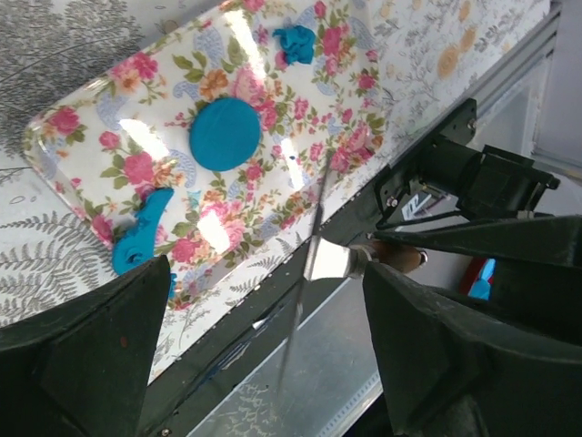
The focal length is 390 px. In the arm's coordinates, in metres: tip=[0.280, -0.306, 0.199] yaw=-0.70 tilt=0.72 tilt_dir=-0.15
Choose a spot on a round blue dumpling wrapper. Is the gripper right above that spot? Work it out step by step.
Round blue dumpling wrapper: pixel (225, 131)
Going straight down, the gripper lands at: (112, 145)
Offset right in the image ≈ 0.089 m
Offset up in the image ≈ -0.005 m, ignoring height (the point only appears above the landing spot because of the viewpoint)
Image right, in the arm's axes = (cos(yaw), sin(yaw)) = (cos(-0.70), sin(-0.70)) = (0.765, -0.644)
Image up, in the arm's axes = (-sin(yaw), cos(yaw)) = (0.644, 0.765)
Move = offset right * image right + offset up * image up = 0.089 * (0.765, -0.644) + (-0.005) * (0.644, 0.765) = (0.065, -0.061) m
Target = tip + move = (0.280, -0.306) + (0.065, -0.061) = (0.345, -0.367) m
Length of the move = sqrt(0.065^2 + (-0.061)^2) = 0.089 m
Lined up (within 0.02 m)? 0.089 >= 0.02, so no
